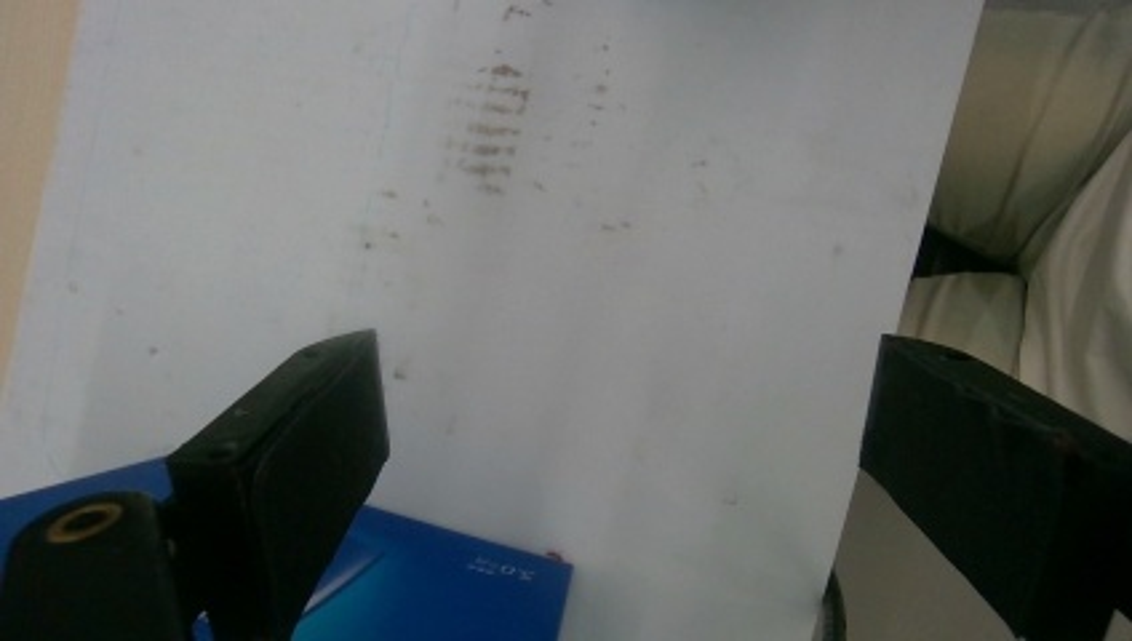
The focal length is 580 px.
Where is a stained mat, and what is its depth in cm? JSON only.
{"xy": [602, 268], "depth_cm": 32.1}
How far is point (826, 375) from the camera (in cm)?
30.9
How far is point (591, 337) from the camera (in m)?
0.322
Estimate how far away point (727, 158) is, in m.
0.313
